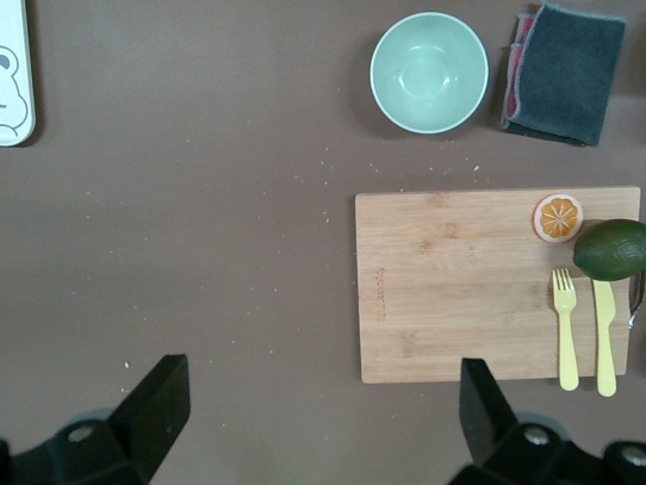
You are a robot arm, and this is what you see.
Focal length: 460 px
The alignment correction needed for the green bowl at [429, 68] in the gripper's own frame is 9 cm to the right and 16 cm up.
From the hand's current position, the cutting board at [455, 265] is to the right.
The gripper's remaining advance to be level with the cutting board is 37 cm.
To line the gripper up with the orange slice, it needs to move 24 cm to the right.
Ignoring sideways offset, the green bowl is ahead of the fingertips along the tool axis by 36 cm.
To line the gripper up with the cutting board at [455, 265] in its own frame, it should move 13 cm to the right and 6 cm down.
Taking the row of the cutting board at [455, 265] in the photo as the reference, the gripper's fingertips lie below it.
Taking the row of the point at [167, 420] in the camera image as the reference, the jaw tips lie above it.
